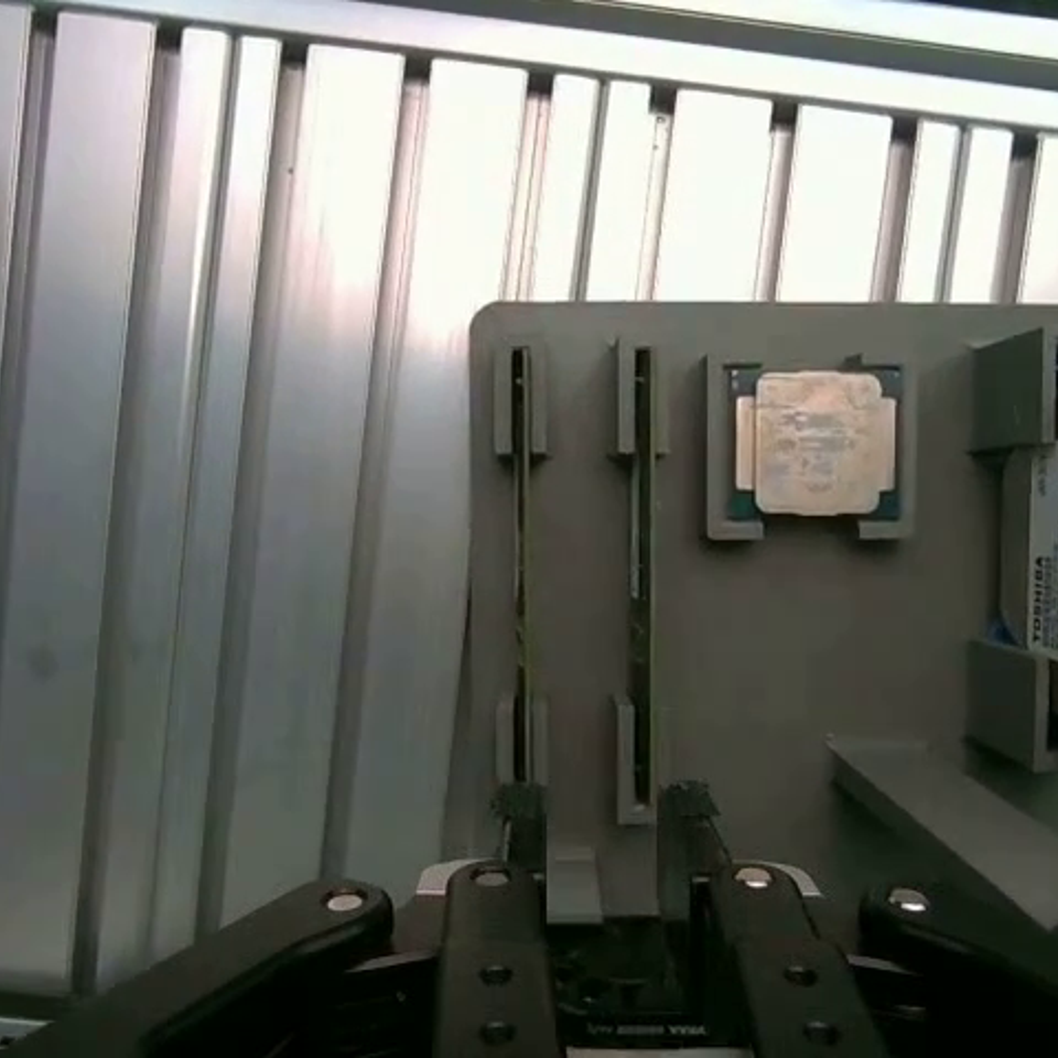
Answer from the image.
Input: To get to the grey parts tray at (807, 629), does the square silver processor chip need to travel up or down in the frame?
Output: Down
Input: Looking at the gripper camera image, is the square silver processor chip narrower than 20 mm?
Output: No
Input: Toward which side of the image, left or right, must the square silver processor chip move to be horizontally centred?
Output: Left
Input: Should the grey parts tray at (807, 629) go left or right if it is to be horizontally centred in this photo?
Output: Left
